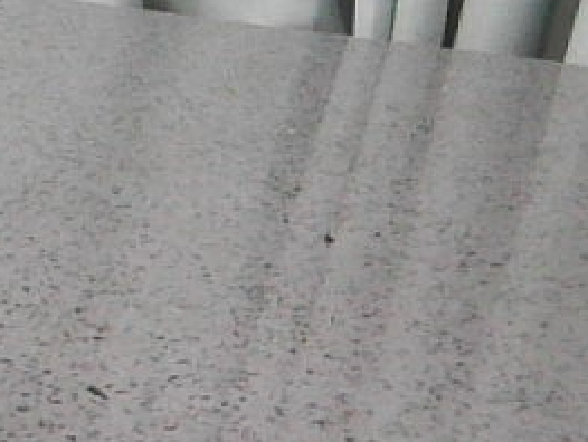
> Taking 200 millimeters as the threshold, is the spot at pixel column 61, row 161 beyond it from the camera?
yes
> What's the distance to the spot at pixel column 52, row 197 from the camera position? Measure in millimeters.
362 millimeters
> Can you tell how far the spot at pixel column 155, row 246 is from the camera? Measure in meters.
0.340 meters
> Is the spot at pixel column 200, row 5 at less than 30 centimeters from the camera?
no
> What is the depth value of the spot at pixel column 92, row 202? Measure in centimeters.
36.3 centimeters
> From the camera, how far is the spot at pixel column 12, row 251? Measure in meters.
0.323 meters
